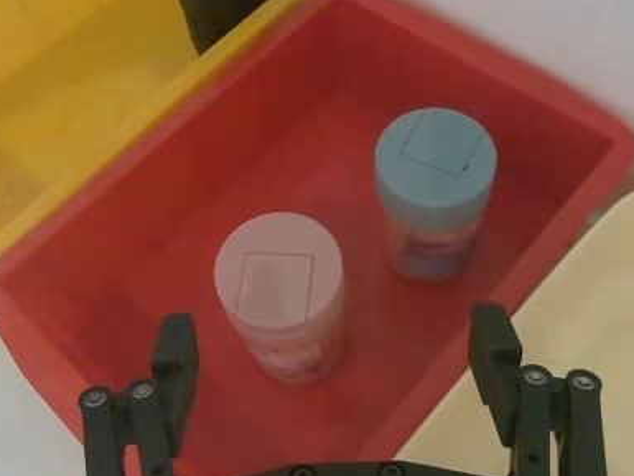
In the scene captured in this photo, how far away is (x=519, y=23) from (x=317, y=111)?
12.8 cm

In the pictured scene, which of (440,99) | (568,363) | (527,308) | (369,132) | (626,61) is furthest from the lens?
(369,132)

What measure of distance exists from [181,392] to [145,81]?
0.296 metres

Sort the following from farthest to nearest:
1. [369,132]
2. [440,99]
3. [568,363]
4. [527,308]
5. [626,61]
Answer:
1. [369,132]
2. [440,99]
3. [568,363]
4. [626,61]
5. [527,308]

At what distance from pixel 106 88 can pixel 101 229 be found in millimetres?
144

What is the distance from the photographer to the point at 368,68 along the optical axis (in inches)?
14.23

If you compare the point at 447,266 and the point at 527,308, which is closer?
the point at 527,308

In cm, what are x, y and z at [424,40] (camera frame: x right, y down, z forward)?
(5.3, -9.8, 31.5)

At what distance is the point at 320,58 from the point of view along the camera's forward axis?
14.02 inches

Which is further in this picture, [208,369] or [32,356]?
[208,369]

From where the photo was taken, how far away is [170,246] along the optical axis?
0.348 metres

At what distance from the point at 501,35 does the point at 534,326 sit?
0.141 m

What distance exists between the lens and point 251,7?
1.137 ft

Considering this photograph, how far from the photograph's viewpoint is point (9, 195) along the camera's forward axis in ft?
1.241

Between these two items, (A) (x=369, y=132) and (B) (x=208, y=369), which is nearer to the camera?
(B) (x=208, y=369)

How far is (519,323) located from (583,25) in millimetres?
133

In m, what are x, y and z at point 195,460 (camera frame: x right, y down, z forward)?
(-0.056, 0.102, 0.301)

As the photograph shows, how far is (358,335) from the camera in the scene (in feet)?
1.040

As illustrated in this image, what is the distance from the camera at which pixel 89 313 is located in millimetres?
329

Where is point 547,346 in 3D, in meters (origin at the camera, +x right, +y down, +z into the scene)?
(0.106, 0.050, 0.301)

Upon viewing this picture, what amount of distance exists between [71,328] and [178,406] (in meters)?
0.194

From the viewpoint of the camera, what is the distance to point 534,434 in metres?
0.140

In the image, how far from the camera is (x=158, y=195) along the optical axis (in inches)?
12.60
